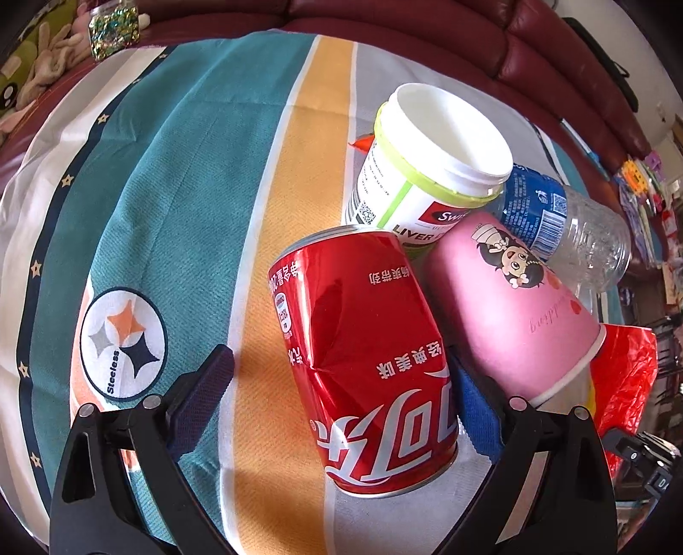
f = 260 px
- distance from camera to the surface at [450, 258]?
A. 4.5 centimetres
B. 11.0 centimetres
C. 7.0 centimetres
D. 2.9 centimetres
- B
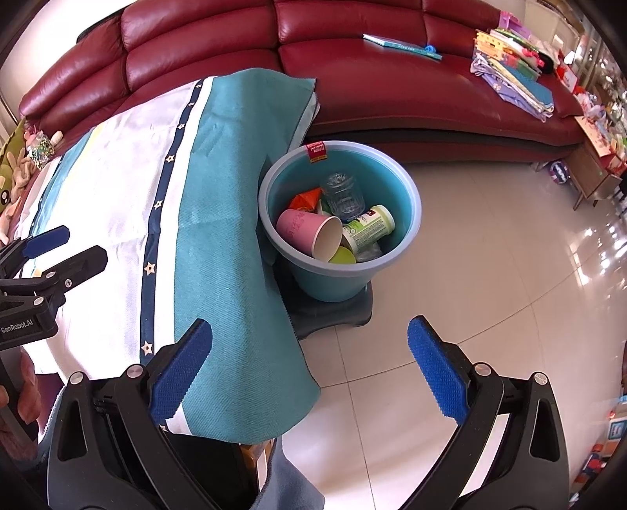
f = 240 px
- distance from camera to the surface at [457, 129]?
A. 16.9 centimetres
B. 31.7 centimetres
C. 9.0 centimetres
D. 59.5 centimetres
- D
